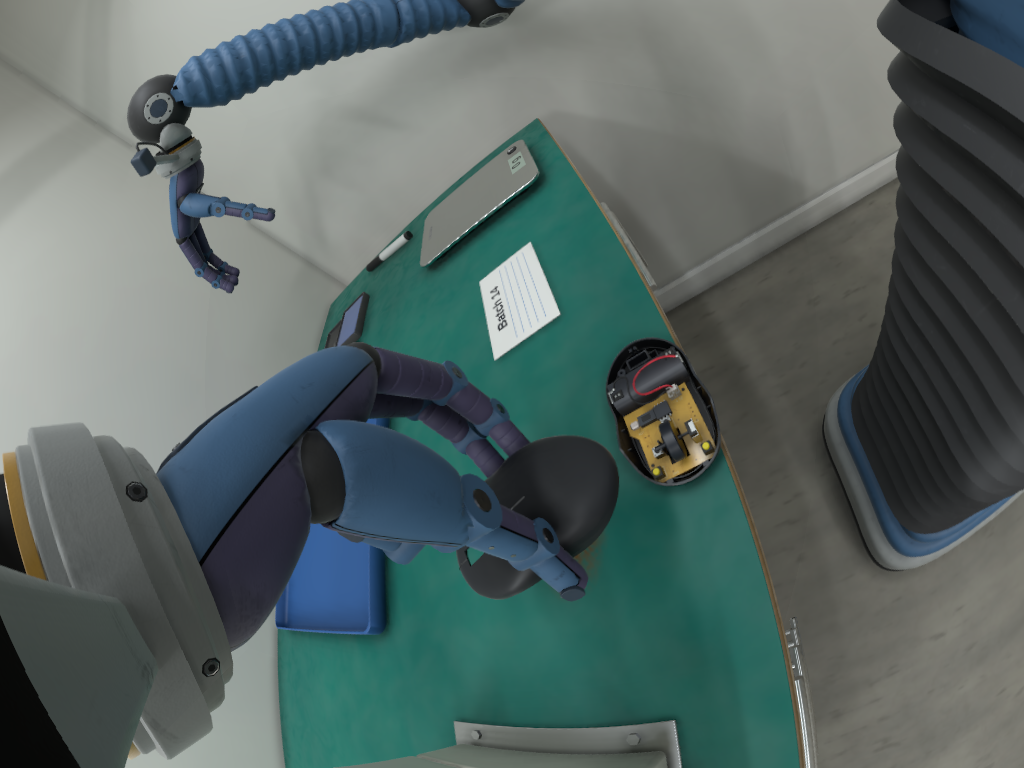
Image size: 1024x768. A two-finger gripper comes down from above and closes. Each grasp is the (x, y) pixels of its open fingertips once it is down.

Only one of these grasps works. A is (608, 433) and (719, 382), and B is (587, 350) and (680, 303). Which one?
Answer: A

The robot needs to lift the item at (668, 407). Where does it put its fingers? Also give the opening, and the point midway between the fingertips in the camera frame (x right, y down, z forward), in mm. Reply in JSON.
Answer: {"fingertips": [[606, 436], [721, 377]], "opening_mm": 84, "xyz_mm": [94, 15, 232]}

